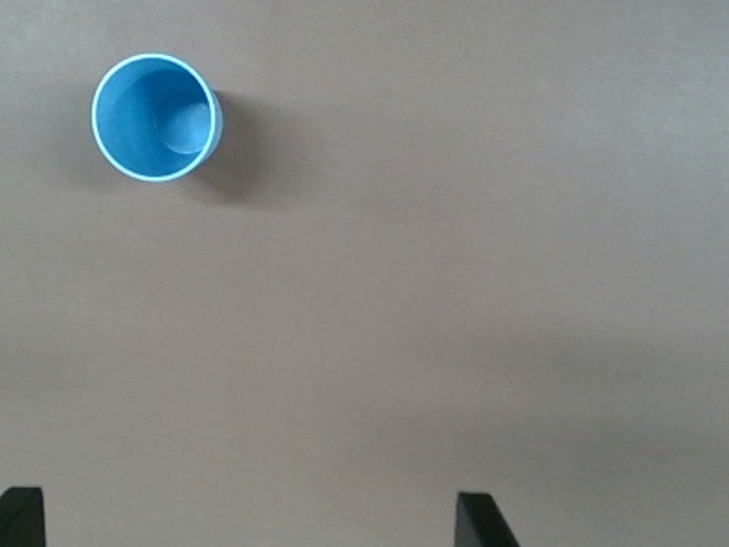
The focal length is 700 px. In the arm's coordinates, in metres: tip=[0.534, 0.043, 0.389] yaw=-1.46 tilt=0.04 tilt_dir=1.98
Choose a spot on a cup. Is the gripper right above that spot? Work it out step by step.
Cup: pixel (157, 118)
Going straight down, the gripper lands at: (302, 264)
Error right in the picture ≈ -0.110 m
Error up in the picture ≈ 0.115 m
Picture right, in the arm's axes = (cos(yaw), sin(yaw)) = (cos(-1.46), sin(-1.46)) = (0.111, -0.994)
Picture up, in the arm's axes = (-sin(yaw), cos(yaw)) = (0.994, 0.111)
Move = error right · picture right + error up · picture up = -0.110 · (0.111, -0.994) + 0.115 · (0.994, 0.111) = (0.102, 0.122) m
New position = tip + move = (0.534, 0.043) + (0.102, 0.122) = (0.636, 0.165) m
Length of the move = √(0.102² + 0.122²) = 0.159 m
Lined up (within 0.02 m)? 0.159 ≥ 0.02, so no
